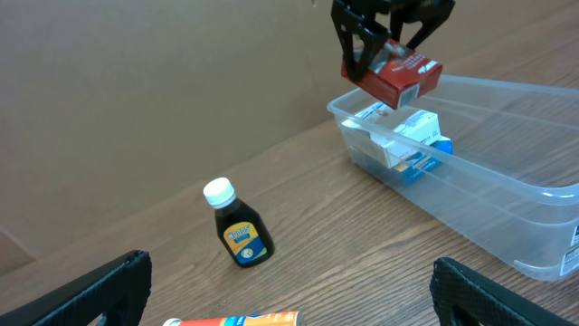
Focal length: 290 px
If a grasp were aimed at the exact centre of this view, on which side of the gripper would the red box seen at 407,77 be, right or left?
right
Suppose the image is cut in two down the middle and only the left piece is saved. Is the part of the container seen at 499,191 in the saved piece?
no
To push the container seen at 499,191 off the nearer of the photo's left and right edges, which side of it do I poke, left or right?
left
